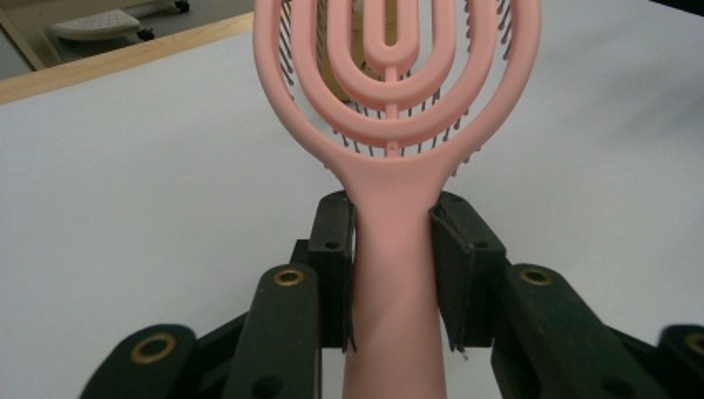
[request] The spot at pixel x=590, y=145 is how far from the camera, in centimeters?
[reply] 26.2 centimeters
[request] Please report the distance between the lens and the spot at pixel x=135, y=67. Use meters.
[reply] 0.343 meters
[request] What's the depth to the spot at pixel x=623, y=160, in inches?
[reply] 9.9 inches
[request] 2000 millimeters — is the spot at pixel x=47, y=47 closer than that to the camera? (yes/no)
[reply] Yes
